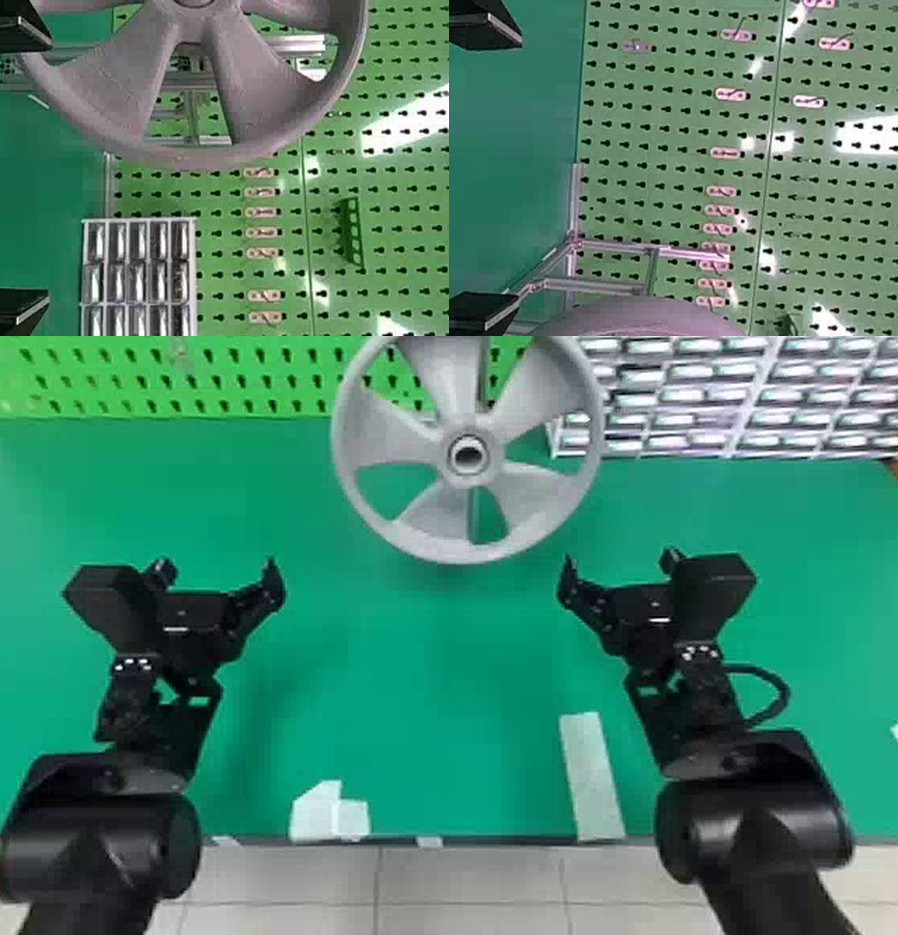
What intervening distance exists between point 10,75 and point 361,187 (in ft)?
2.51

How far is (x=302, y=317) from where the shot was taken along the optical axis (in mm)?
734

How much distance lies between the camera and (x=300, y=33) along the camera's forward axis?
2.817 feet

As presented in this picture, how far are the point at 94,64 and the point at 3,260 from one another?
0.962 feet

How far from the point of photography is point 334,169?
0.79 metres

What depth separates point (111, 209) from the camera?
0.74m

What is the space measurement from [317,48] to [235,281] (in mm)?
559

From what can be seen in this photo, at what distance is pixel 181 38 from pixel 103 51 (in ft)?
0.21

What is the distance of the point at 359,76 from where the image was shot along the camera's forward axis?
2.747ft

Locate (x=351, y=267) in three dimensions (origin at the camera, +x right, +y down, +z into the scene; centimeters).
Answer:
(30.8, 24.2, 75.7)

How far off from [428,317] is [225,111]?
802mm

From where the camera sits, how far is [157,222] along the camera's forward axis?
1.964 ft

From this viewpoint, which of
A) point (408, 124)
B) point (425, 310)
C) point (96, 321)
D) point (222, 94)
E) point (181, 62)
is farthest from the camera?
point (408, 124)

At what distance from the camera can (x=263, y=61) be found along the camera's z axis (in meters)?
0.25

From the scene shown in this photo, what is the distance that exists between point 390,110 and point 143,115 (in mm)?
780

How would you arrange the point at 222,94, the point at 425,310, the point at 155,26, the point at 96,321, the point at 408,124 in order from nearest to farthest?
the point at 155,26 < the point at 222,94 < the point at 96,321 < the point at 425,310 < the point at 408,124

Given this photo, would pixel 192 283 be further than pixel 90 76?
Yes

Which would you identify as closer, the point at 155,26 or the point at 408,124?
the point at 155,26

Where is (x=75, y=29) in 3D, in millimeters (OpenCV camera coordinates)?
(-301, -282, 588)

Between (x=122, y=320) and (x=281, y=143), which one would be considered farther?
(x=122, y=320)

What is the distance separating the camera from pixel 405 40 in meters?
0.86

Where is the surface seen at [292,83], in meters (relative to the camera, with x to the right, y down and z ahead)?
(0.057, -0.073, 0.264)

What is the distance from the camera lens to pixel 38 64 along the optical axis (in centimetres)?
21.2
